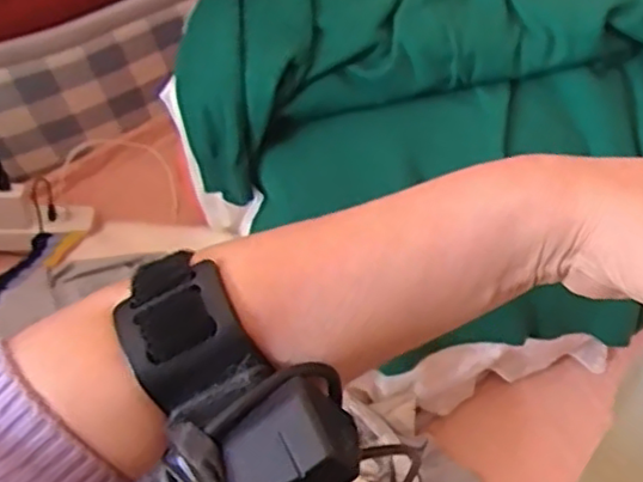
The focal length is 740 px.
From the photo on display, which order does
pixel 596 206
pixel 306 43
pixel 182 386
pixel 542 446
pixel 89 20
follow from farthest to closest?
pixel 89 20
pixel 542 446
pixel 306 43
pixel 182 386
pixel 596 206

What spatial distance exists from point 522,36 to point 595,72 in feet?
0.21

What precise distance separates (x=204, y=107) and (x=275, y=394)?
0.42 m

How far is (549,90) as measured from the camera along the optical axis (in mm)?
562

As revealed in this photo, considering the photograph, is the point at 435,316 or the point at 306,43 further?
the point at 306,43

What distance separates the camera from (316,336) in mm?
251

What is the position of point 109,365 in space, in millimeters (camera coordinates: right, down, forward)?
(-64, 39, 254)

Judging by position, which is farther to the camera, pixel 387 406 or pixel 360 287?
pixel 387 406

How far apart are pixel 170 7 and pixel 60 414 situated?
786 millimetres

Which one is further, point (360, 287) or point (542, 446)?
point (542, 446)

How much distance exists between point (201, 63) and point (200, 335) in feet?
1.32

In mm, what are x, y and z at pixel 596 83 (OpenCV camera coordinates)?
(219, -126, 554)

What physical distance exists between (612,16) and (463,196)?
363mm

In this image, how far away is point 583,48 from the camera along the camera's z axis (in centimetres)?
53.6

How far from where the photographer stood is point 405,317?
10.04 inches

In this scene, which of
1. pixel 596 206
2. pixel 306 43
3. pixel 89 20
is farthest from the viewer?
pixel 89 20

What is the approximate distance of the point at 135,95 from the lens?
98.4 centimetres

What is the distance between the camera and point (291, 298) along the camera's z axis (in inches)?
9.66

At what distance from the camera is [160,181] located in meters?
1.05

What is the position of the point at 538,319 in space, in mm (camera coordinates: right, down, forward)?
(182, 67, 597)

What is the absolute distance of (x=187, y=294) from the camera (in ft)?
0.82

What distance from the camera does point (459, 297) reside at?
0.25 m

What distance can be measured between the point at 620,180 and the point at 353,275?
9.3 centimetres
